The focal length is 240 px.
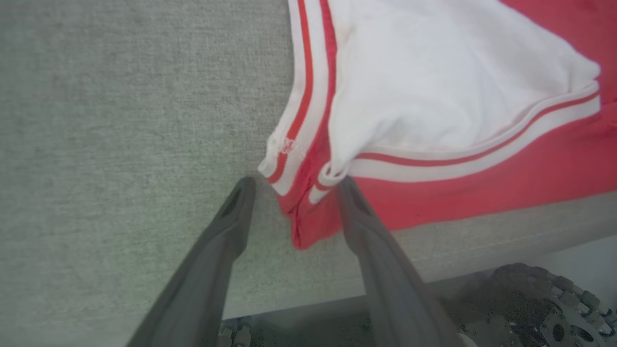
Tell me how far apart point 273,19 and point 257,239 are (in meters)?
0.099

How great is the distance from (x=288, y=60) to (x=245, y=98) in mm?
26

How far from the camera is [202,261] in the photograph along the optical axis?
6.6 cm

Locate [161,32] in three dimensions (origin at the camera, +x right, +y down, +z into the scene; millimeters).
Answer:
(-62, -56, 97)

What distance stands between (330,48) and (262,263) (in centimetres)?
10.2

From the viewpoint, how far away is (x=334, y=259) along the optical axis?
0.374ft

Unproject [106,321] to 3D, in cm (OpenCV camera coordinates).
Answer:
(-8.7, 6.7, 9.5)

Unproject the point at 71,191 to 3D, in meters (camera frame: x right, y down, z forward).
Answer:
(-0.092, 0.010, 0.088)

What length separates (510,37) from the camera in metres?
0.120

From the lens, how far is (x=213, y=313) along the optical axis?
64 millimetres

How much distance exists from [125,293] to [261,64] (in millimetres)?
113

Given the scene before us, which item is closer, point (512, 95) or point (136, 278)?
point (136, 278)

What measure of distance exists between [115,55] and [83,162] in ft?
0.148

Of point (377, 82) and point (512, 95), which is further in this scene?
point (512, 95)

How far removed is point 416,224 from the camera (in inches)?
4.66

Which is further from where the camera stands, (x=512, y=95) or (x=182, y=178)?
(x=512, y=95)

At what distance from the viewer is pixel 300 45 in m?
0.102

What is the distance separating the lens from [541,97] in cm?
12.5

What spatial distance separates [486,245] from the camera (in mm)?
125

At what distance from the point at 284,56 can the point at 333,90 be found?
0.027 meters

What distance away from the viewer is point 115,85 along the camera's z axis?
0.093 meters
